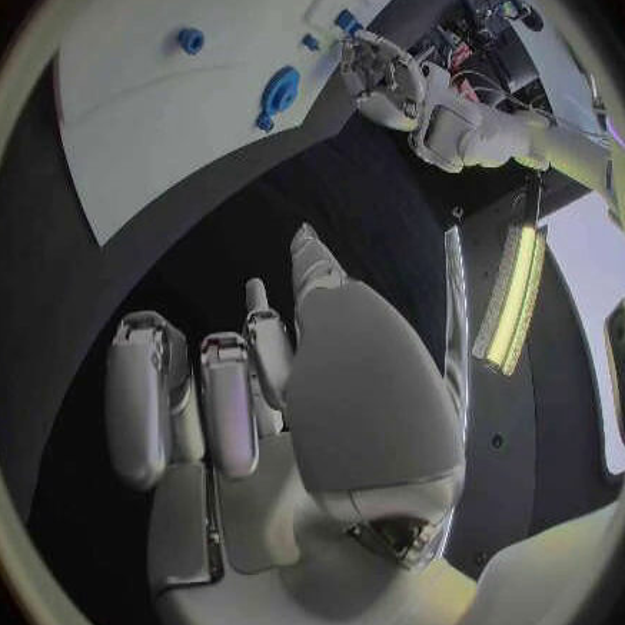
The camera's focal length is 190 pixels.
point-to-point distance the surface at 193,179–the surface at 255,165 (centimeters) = 18.2
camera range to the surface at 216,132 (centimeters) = 17.4
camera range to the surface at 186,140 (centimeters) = 14.5
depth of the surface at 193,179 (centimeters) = 21.5
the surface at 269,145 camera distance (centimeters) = 34.0
